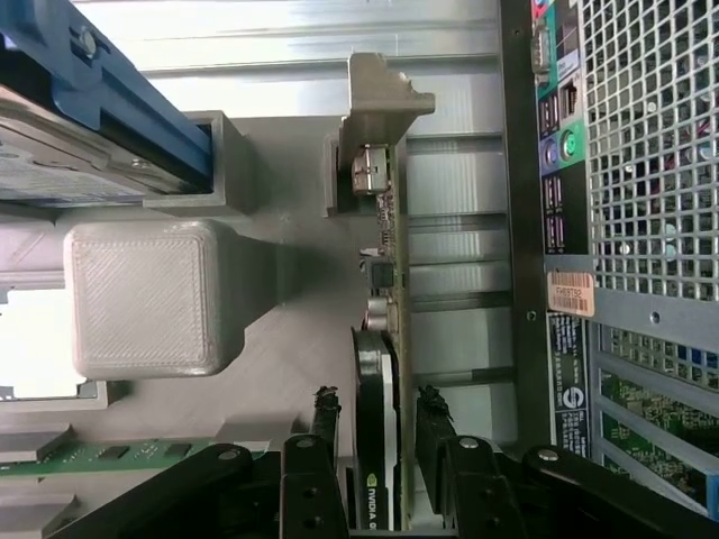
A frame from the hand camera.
- Depth reading at the surface at (x=615, y=75) in inches? Return JSON.
- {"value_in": 5.8}
- At what distance from the camera does the gpu near (x=378, y=364) appear in inches? Return JSON.
- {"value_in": 5.7}
- Give me the depth of the grey tray post near (x=331, y=180). (Unit: inches) Return JSON.
- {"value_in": 7.0}
- Please give distance of the grey tray post near (x=331, y=180) from the gpu near (x=378, y=364). (Unit: inches) Return JSON.
- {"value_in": 3.0}
- So how far away from us is the surface at (x=497, y=511) in this picture in inches? Return JSON.
- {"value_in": 3.0}
- distance camera the surface at (x=140, y=416)
(Unit: inches) Return JSON.
- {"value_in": 8.5}
- Report the depth value at the surface at (x=379, y=312). (Unit: inches) Return JSON.
- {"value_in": 5.9}
